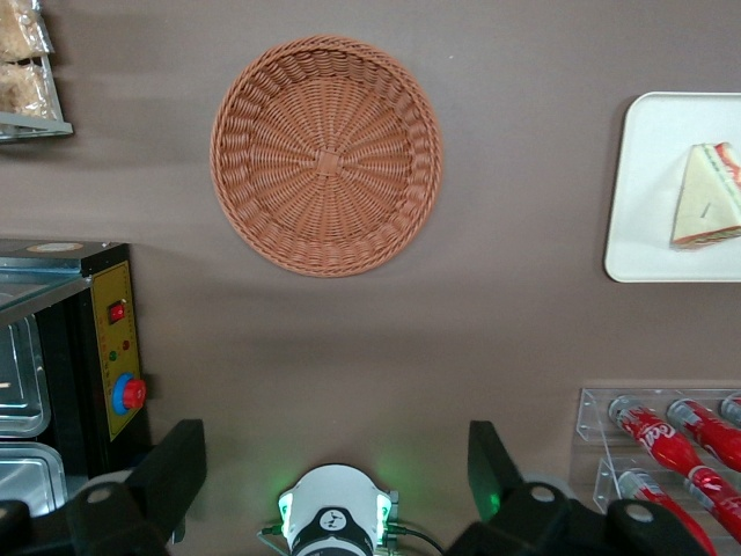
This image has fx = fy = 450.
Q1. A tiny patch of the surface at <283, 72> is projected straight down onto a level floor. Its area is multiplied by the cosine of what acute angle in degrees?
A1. 57 degrees

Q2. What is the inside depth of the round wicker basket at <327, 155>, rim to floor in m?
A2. 0.044 meters

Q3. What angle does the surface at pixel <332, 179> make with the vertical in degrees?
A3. 89 degrees

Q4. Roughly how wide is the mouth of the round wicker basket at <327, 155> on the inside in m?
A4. 0.274 meters

